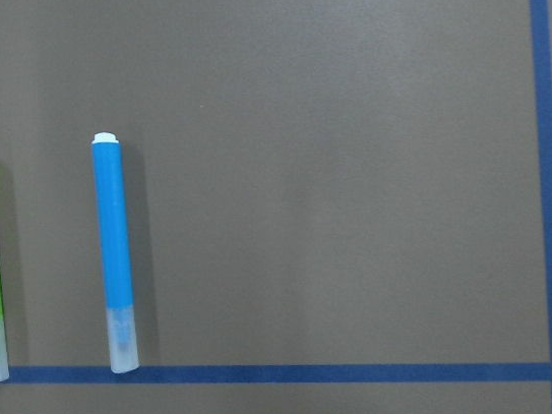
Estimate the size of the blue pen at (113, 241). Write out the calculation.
Actual span ≈ 13.6 cm
Edge pixels: (104, 132), (125, 371)
Span in the image = √((125 − 104)² + (371 − 132)²) = 240 px
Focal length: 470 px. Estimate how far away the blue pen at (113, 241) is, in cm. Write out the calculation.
Depth = focal length × actual span ÷ span in the image = 470 × 13.6 ÷ 240 = 26.6 cm
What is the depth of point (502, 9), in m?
0.27
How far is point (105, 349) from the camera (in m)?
0.27
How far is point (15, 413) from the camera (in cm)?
27.7
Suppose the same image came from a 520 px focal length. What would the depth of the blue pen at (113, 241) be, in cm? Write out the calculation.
Depth = focal length × actual span ÷ span in the image = 520 × 13.6 ÷ 240 = 29.5 cm
